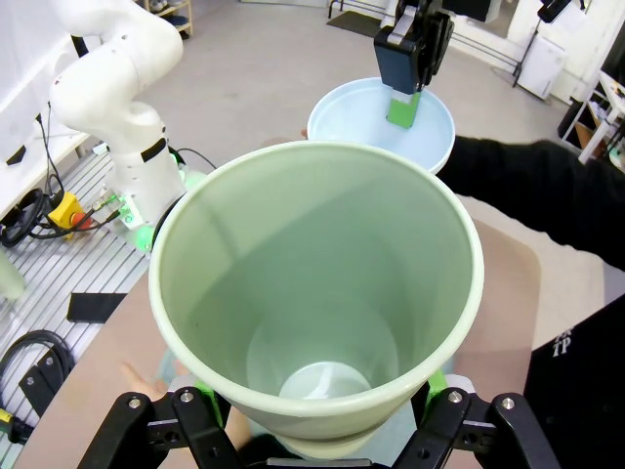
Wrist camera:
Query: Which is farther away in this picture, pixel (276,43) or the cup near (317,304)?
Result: pixel (276,43)
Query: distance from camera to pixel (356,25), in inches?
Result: ~124.9 in
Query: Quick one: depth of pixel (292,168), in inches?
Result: ~4.6 in
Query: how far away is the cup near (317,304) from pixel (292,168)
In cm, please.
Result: ~7.0 cm
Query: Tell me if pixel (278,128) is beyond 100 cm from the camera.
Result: yes
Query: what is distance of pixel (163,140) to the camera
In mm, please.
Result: ~592 mm
